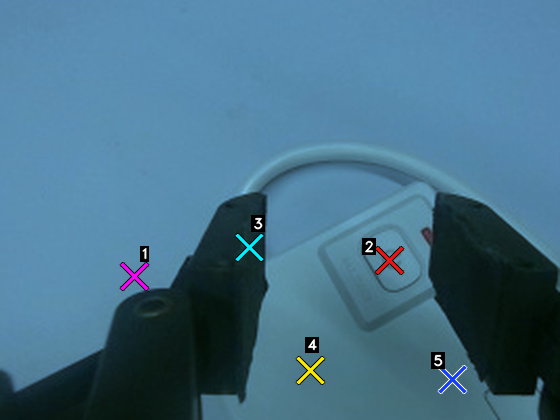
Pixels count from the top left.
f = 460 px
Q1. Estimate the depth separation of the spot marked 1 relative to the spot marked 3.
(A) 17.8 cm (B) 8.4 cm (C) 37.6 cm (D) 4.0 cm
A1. (B) 8.4 cm

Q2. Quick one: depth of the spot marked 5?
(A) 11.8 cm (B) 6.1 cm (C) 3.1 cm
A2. (A) 11.8 cm

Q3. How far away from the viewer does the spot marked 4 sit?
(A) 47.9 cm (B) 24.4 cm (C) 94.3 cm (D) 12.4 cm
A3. (D) 12.4 cm

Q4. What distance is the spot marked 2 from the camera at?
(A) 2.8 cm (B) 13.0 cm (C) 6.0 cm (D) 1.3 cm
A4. (B) 13.0 cm

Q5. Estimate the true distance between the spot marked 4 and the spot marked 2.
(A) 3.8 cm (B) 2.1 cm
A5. (A) 3.8 cm

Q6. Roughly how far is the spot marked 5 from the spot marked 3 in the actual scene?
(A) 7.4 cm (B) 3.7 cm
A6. (A) 7.4 cm

